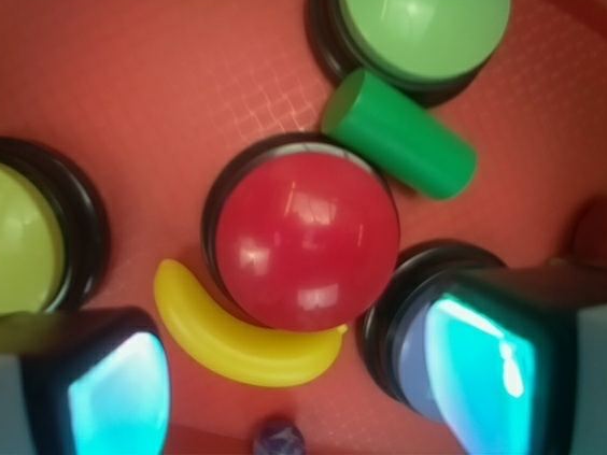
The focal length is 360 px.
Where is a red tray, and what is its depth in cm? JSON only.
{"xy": [142, 56], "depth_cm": 14.4}
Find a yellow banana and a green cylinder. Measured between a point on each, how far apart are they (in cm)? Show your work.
Yellow banana: pixel (248, 353), depth ≈ 14.4 cm
Green cylinder: pixel (372, 118), depth ≈ 12.9 cm
Difference in the image plane ≈ 10.4 cm
Depth difference = 14.4 - 12.9 = 1.5 cm
Total distance = √(difference in the image plane² + depth difference²) = √(10.4² + 1.5²) = 10.5 cm
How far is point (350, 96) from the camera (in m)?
0.131
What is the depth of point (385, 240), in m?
0.135
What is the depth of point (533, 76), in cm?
17.2
